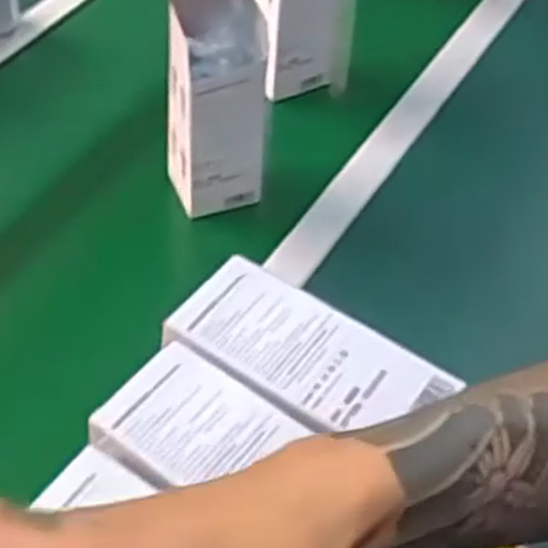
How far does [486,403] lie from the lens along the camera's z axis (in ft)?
1.13

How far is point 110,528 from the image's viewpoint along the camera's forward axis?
25.4cm

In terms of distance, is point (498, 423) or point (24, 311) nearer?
point (498, 423)

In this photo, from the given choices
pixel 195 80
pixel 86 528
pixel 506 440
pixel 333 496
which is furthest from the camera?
pixel 195 80

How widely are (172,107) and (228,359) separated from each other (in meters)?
0.35

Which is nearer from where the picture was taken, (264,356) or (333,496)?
(333,496)

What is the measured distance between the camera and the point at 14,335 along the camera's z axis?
0.85 meters

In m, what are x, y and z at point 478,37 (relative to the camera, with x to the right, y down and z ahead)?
(0.235, -0.272, 1.043)

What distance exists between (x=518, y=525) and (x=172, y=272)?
0.62 metres

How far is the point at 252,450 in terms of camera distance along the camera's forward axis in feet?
1.55

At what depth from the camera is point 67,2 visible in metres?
1.00

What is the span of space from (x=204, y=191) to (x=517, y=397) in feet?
1.65

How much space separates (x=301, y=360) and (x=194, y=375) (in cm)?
6.2

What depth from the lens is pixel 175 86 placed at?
0.77m

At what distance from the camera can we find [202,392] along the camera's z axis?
0.49 metres

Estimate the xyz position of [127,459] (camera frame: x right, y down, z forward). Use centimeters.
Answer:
(-7.7, 9.7, 46.2)

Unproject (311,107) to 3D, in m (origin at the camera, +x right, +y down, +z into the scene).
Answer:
(0.039, -0.177, 0.953)

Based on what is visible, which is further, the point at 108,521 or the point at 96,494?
the point at 96,494

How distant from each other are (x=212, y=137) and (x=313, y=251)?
13.7cm

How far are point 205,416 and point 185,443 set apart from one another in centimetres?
2.0

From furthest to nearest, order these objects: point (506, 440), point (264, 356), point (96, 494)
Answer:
point (264, 356) > point (96, 494) > point (506, 440)

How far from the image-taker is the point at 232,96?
29.50 inches

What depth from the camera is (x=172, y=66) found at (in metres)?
0.77
